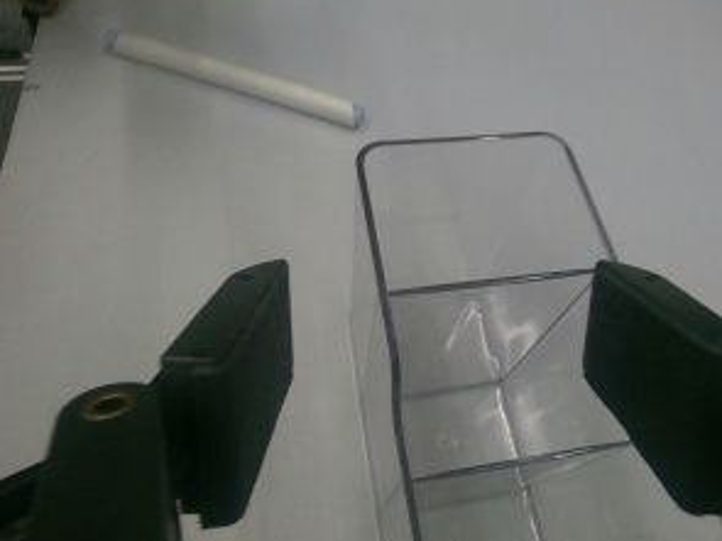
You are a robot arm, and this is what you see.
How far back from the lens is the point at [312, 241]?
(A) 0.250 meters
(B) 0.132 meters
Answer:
A
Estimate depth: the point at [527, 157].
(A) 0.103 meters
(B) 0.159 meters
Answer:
B
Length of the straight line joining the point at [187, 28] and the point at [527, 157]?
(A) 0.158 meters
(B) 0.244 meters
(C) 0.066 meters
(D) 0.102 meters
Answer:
B
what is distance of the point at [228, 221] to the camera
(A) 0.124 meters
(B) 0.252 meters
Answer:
B
